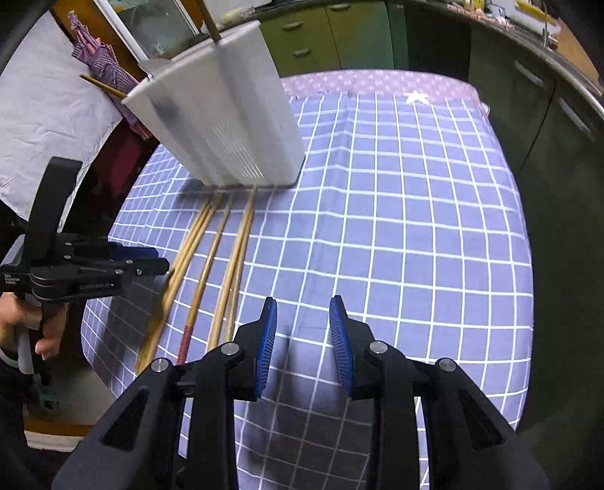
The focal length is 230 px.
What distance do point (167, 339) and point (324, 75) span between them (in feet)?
1.47

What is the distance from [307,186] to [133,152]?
4.642ft

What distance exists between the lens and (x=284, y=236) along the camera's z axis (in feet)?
0.68

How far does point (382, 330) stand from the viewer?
0.15m

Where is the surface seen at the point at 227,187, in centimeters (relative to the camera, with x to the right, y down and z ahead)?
(-8.5, -7.2, 25.7)

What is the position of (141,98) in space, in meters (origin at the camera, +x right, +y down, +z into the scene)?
(-0.136, -0.129, 0.132)

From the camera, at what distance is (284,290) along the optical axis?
0.19 m

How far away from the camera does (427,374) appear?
66 millimetres

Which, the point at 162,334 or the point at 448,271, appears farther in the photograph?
the point at 162,334

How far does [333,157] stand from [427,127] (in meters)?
0.12

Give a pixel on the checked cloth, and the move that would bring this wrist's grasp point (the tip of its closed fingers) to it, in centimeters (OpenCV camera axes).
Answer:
(415,225), offset (9.4, -5.6, 4.7)

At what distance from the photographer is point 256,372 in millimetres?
68

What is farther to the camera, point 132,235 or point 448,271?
point 132,235

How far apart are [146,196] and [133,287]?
0.531ft

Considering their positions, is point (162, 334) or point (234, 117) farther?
point (162, 334)

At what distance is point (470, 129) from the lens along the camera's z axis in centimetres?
19.8

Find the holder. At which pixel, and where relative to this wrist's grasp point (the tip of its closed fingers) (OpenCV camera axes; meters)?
(226, 112), offset (-0.056, -0.138, 0.017)

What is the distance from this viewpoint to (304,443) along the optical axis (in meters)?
0.13

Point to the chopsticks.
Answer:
(230, 264)

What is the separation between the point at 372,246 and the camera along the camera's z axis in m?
0.18

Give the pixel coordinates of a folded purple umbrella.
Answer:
(101,63)
